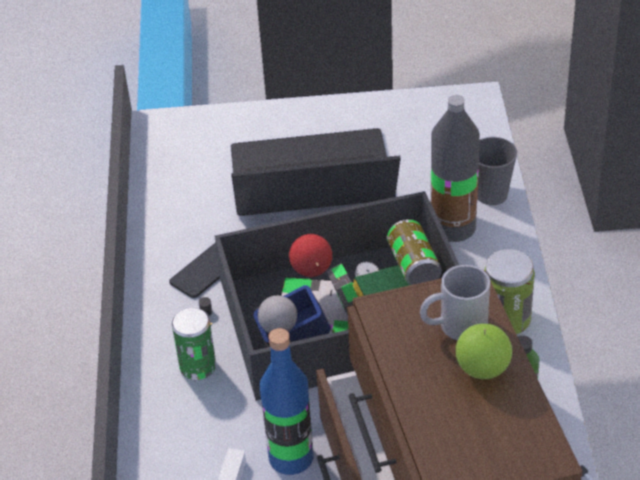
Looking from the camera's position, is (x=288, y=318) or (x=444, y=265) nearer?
(x=288, y=318)

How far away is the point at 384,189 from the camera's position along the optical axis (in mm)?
2785

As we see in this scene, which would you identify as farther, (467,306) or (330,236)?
(330,236)

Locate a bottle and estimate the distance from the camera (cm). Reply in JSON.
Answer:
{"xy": [286, 410], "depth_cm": 226.1}

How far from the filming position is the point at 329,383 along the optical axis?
237.4cm

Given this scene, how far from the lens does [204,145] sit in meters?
2.986

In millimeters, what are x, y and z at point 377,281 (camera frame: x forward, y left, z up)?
(2587, -103, -74)

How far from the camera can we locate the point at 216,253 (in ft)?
9.008

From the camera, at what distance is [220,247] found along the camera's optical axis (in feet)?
8.521

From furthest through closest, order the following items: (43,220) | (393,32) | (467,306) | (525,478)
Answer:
(393,32) → (43,220) → (467,306) → (525,478)

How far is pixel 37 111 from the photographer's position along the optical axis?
4377mm

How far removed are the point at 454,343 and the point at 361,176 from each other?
23.22 inches

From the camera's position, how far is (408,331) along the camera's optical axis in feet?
7.308

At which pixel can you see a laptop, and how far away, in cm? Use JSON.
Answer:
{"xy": [312, 178], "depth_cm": 269.2}

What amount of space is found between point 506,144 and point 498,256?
346 mm

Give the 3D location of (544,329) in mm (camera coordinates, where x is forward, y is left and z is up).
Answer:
(2580, -401, -160)

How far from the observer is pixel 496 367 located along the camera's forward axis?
2109mm

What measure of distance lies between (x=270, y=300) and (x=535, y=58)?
222.4cm

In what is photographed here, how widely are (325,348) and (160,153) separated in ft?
2.372
